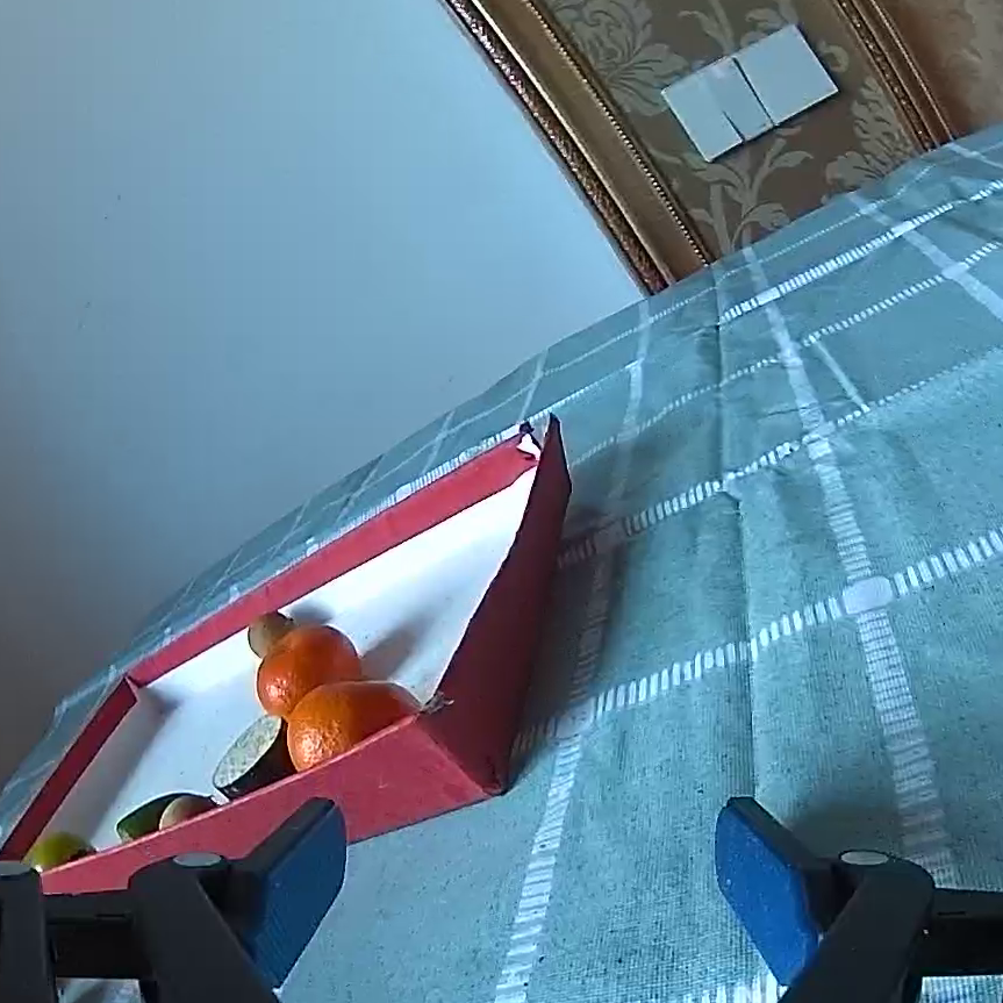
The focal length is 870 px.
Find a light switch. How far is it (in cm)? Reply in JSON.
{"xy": [782, 65], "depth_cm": 74.1}
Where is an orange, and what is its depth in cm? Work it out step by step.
Position in the image: (337, 716)
Opposite edges: (288, 743), (395, 683)
Apparent size = sqrt((395 - 288)^2 + (743 - 683)^2) = 123 px
Real size: about 3.8 cm
Depth = focal length * real size / apparent size = 870 * 3.8 / 123 = 26.9 cm
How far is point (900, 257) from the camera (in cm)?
39.0
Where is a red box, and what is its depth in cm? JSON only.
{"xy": [479, 528], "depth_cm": 39.7}
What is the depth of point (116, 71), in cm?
76.6
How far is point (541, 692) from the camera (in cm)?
27.1
